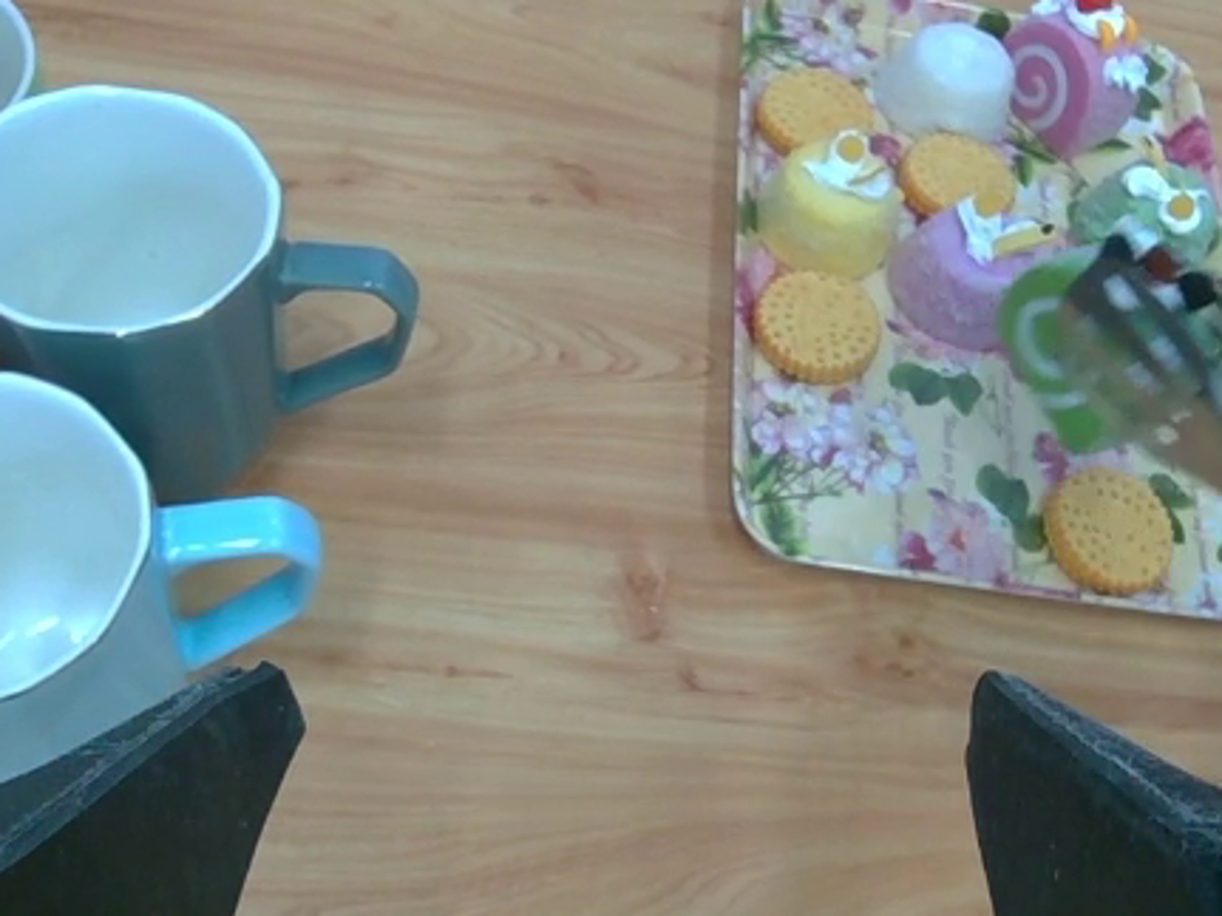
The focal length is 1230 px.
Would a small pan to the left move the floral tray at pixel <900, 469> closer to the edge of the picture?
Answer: Yes.
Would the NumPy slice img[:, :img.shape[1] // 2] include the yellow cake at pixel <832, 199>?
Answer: No.
